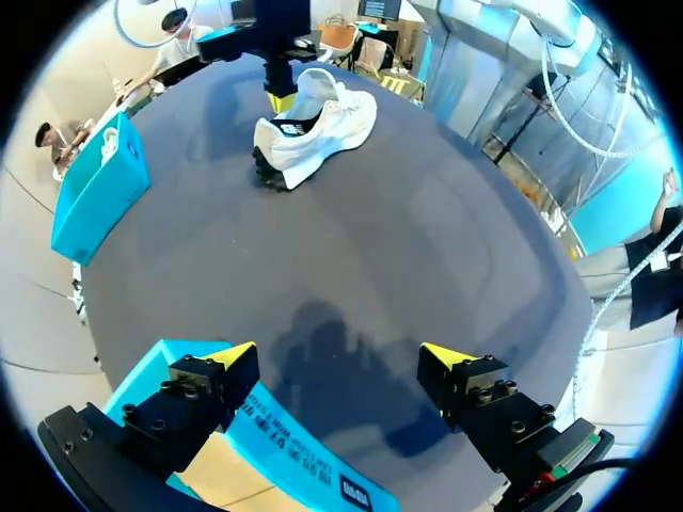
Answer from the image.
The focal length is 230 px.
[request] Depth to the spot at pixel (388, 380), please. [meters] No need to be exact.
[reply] Approximately 0.27 meters
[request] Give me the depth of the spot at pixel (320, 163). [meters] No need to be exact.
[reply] Approximately 0.37 meters
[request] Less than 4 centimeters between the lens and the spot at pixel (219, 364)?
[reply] No
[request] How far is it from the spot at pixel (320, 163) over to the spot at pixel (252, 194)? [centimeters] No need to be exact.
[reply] Approximately 13 centimeters
